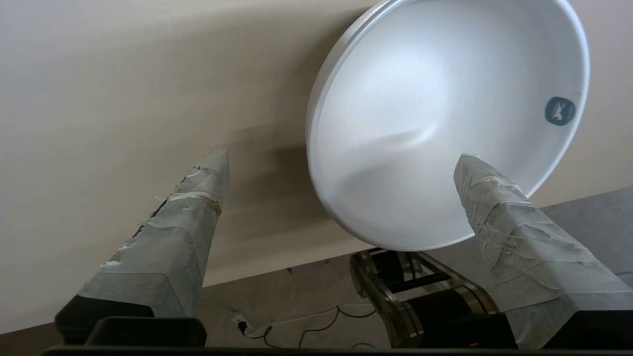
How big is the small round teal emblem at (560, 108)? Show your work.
Physical span ≈ 1.1 cm
Edge pixels: (556, 124), (563, 98)
Span in the image = √((563 − 556)² + (124 − 98)²) = 27 px
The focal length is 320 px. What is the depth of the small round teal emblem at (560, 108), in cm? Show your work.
Distance = focal length × physical span / span in the image = 320 × 1.1 / 27 = 13.0 cm
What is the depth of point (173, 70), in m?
0.158
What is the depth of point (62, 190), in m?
0.173
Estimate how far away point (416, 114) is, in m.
0.176
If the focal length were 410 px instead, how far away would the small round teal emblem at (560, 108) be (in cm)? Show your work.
Distance = focal length × physical span / span in the image = 410 × 1.1 / 27 = 16.7 cm
